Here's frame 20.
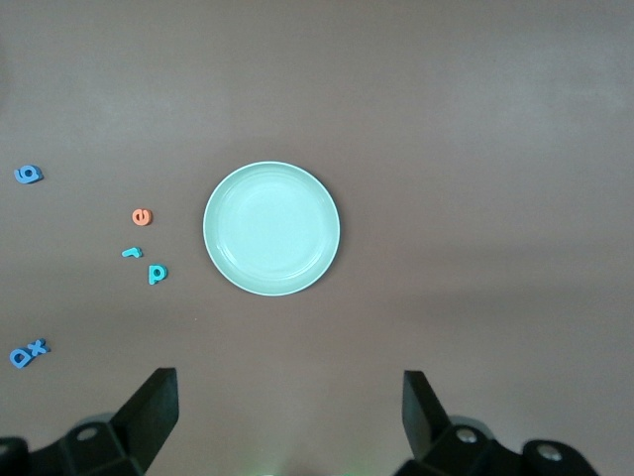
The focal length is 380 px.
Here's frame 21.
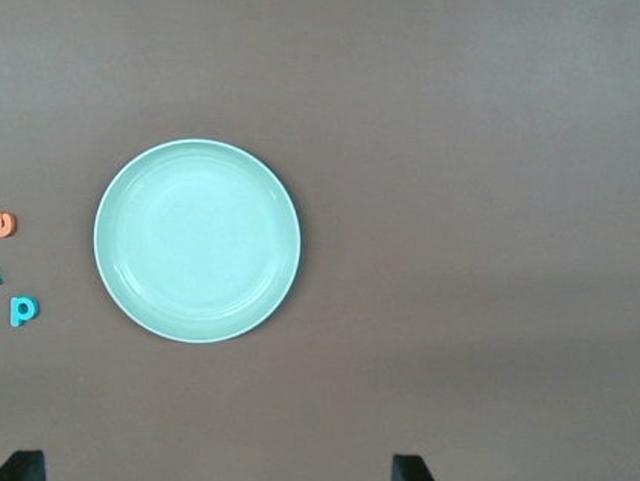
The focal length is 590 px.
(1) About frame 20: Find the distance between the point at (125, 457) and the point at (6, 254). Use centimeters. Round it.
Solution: 67
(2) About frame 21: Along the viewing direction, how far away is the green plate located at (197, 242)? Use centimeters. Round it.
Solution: 58
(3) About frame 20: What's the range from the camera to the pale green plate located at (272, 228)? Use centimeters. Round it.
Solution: 58
